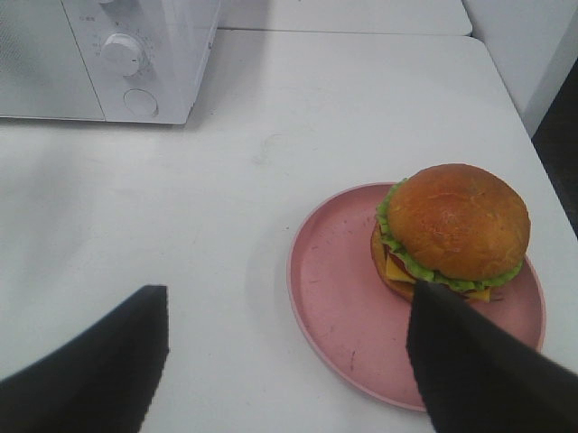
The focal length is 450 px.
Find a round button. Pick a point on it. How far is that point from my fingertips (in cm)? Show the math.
Where the fingertips would meet: pixel (289, 315), depth ≈ 12.0 cm
Round button: pixel (139, 101), depth ≈ 50.0 cm
Forward = object depth - fingertip depth = 50.0 - 12.0 = 38.0 cm
Right of the fingertips ≈ -16.5 cm
Down from the fingertips ≈ -13.9 cm
Total distance = sqrt(forward^2 + right^2 + down^2) = sqrt(38.0^2 + (-16.5)^2 + (-13.9)^2) = 43.7 cm
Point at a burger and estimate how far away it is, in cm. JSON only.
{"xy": [452, 225], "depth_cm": 32.9}
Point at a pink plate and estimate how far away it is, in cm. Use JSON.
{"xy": [352, 319], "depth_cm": 37.3}
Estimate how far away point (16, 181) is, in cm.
48.2
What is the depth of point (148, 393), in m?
0.104
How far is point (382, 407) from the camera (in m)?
0.332
